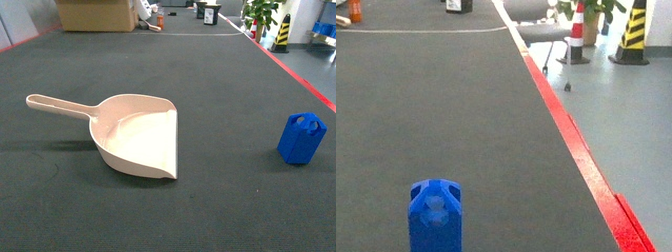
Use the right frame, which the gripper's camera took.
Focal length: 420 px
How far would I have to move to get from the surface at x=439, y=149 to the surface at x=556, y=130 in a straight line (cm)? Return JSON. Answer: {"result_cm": 21.3}
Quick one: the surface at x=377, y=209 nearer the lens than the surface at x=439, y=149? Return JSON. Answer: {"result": true}
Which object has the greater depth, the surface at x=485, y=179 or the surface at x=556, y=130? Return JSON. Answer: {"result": "surface at x=556, y=130"}
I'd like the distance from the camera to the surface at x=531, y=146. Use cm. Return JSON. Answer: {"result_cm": 68.0}
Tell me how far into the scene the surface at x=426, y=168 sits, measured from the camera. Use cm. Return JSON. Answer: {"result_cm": 58.9}
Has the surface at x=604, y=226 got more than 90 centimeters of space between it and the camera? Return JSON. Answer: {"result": false}
